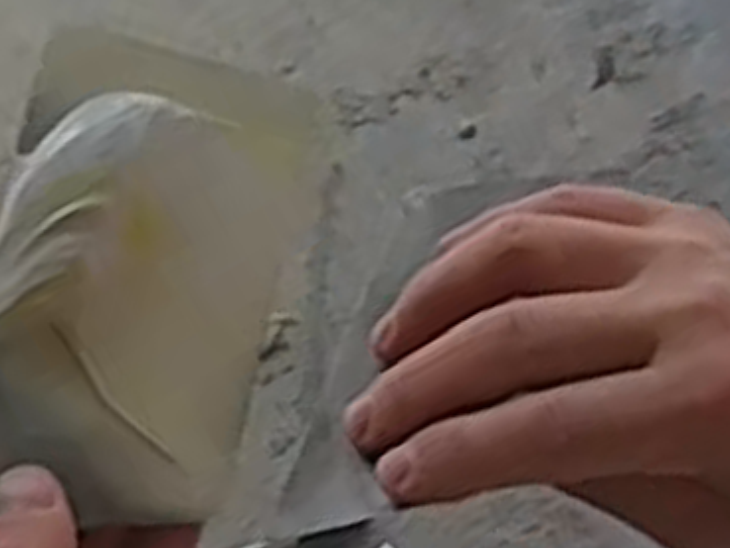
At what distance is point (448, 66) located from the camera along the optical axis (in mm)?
1645

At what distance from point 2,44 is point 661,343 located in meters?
1.427

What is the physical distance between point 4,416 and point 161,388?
3.9cm

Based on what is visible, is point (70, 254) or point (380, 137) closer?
point (70, 254)

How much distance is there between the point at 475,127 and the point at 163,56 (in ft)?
3.943

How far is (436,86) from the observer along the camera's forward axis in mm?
1640

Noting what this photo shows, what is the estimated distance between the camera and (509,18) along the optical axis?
1.638m

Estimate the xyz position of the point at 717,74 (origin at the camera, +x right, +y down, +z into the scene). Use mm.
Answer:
(384, -218, 1632)

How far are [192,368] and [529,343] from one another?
0.088m

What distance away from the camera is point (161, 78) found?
0.418 m

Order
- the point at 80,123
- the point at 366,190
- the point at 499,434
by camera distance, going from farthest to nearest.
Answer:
1. the point at 366,190
2. the point at 80,123
3. the point at 499,434

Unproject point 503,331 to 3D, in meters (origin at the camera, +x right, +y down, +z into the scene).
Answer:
(0.034, 0.014, 0.371)

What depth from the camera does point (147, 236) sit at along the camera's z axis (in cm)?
39.3

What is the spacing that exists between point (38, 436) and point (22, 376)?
15 mm

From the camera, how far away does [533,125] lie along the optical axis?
156.1 centimetres

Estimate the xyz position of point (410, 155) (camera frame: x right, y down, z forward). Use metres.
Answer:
(0.049, -0.127, 1.618)

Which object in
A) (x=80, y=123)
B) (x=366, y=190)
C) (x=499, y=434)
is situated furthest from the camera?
(x=366, y=190)

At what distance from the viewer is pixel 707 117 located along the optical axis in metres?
1.605

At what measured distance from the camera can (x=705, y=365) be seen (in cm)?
35.6

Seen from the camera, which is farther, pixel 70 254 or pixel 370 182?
pixel 370 182

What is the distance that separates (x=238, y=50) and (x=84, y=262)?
1312mm

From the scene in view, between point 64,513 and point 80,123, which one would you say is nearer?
point 64,513

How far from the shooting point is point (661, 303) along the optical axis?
1.209ft
